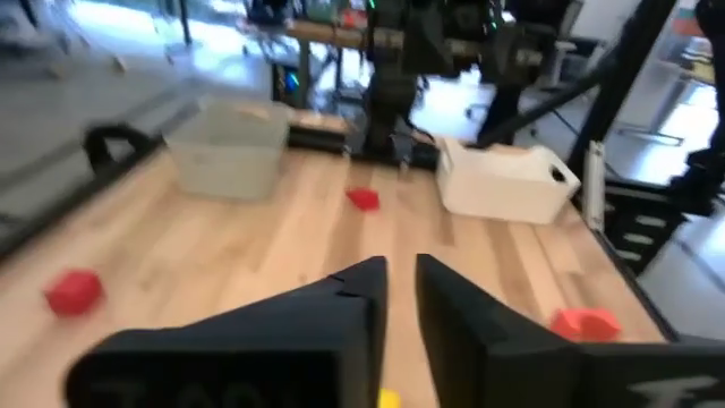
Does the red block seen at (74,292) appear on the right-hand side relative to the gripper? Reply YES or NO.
NO
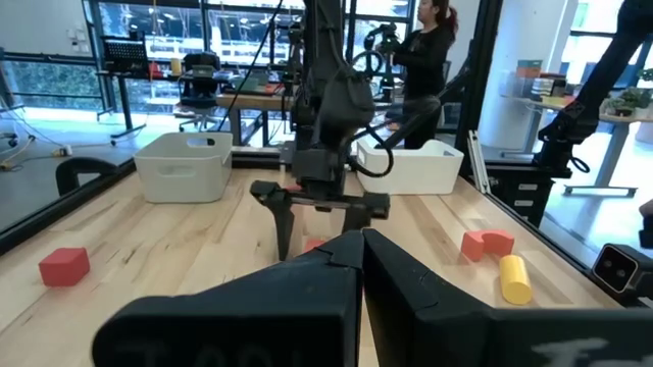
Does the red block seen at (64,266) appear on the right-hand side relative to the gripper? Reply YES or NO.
NO
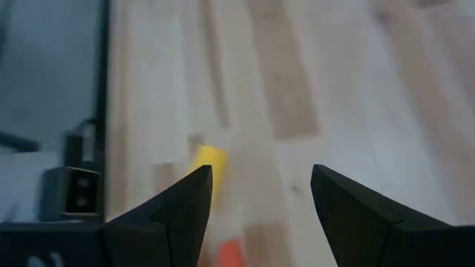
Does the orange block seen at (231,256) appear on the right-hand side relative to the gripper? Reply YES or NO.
NO
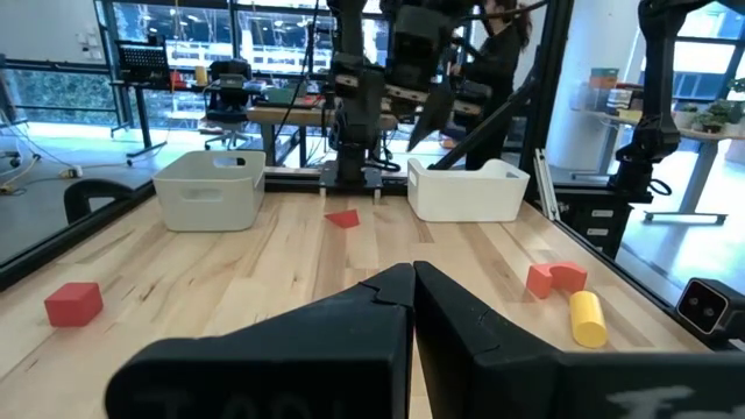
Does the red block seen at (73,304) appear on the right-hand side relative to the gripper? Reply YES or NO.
NO
